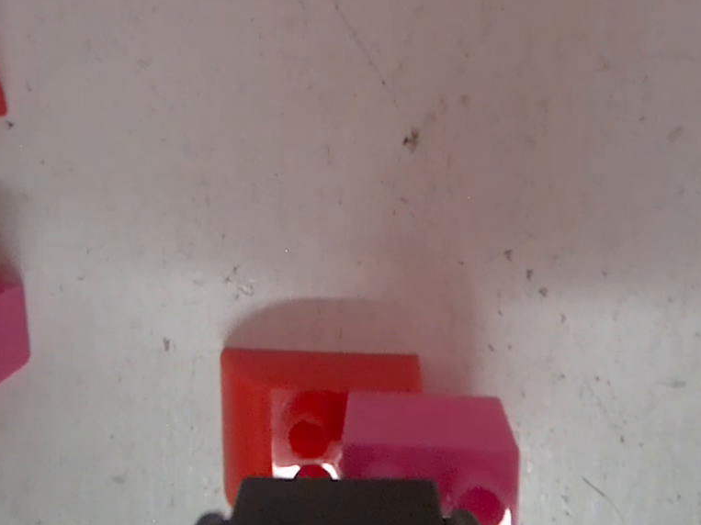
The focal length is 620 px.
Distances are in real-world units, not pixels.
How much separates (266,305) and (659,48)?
10.6 centimetres

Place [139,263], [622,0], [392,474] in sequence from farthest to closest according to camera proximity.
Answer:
[139,263] > [622,0] > [392,474]

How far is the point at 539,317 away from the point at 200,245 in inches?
3.29

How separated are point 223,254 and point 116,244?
2.7 centimetres

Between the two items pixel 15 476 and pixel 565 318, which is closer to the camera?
pixel 565 318

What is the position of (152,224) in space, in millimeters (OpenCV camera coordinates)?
(-49, -9, 151)

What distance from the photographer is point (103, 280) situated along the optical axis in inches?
6.12

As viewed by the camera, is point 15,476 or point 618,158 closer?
point 618,158

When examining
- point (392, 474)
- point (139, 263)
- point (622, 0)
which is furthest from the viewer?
point (139, 263)

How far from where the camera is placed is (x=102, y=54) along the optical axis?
142 millimetres

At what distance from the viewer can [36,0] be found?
0.459 feet

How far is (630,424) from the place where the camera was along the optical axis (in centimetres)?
15.5

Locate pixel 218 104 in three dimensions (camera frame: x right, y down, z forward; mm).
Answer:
(-32, -35, 143)

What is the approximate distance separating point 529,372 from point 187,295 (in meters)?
0.09

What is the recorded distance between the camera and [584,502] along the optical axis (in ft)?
0.53

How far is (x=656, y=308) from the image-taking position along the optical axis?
5.81 inches

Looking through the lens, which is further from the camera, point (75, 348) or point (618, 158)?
point (75, 348)

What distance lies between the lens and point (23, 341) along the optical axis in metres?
0.16

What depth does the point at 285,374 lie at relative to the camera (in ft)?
0.47

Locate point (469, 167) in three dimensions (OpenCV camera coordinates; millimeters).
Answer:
(27, -21, 143)

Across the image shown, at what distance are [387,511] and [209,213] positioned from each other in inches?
3.33

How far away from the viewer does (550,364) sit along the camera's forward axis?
0.15 m

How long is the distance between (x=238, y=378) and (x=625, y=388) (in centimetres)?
9.2
